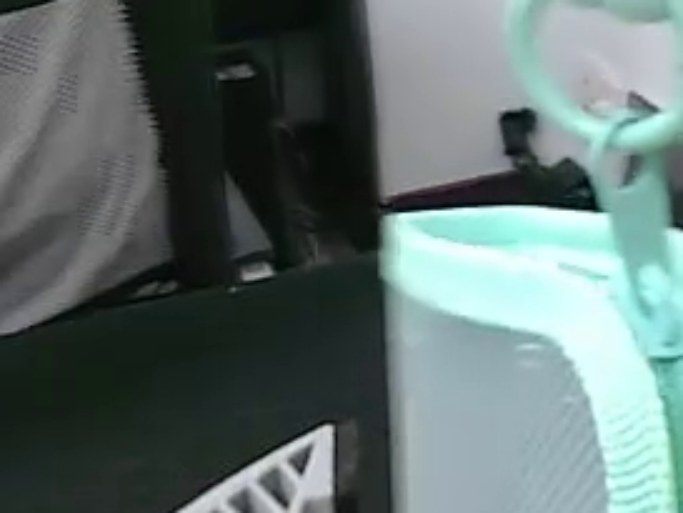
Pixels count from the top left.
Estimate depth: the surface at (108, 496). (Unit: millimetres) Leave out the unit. 520
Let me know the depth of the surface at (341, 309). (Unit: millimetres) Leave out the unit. 610
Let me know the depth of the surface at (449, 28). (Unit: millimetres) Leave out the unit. 1658
